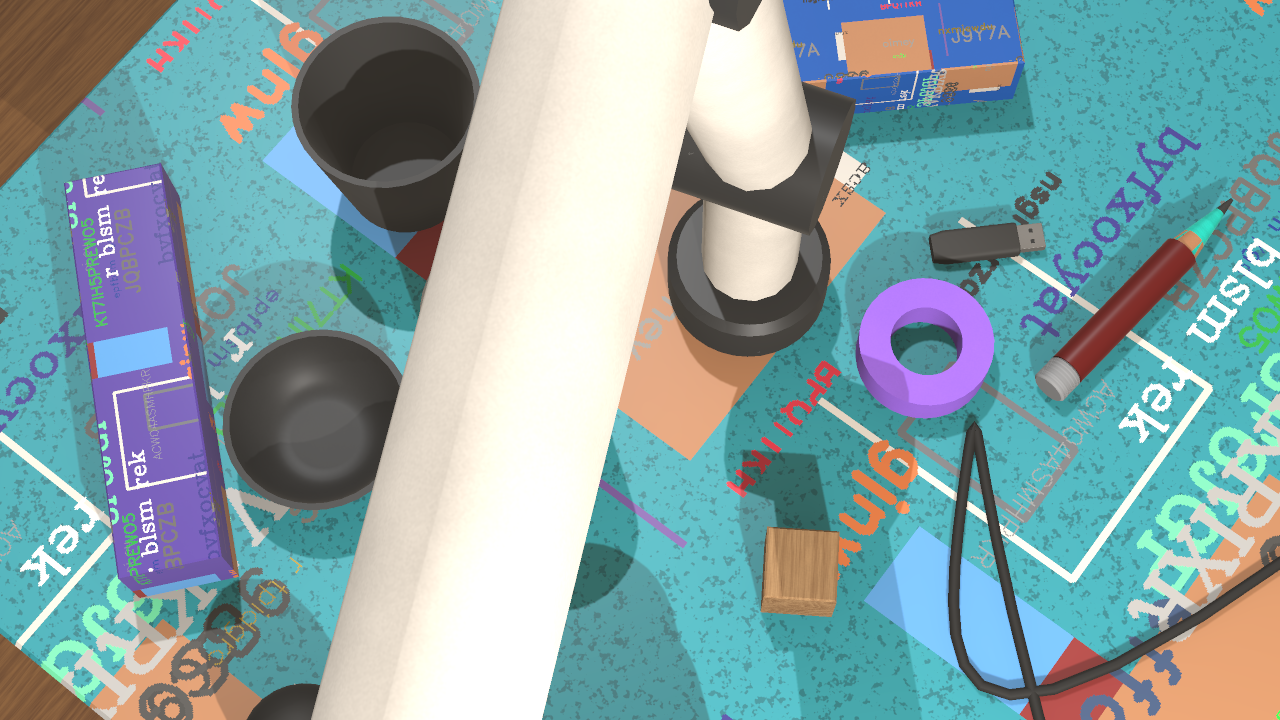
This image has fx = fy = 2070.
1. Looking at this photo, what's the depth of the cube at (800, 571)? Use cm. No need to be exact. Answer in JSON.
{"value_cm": 87}
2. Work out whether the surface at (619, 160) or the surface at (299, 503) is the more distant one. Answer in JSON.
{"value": "surface at (299, 503)"}
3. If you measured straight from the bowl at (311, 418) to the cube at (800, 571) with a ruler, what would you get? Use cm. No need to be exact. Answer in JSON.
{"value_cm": 23}
